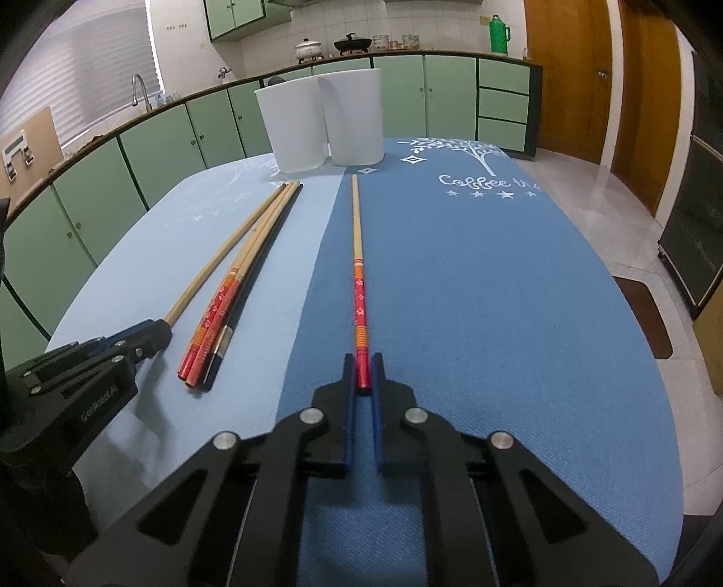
> Could you estimate how far pixel 361,365 is from the camera?
approx. 0.128 m
> What's the range from the camera to pixel 488,103?
approx. 1.443 m
> Find the depth of pixel 393,267.
approx. 0.180 m
> Who's farther from the camera here, pixel 338,460 or pixel 254,236?
pixel 254,236
> dist pixel 338,460 to pixel 361,365?
approx. 0.068 m
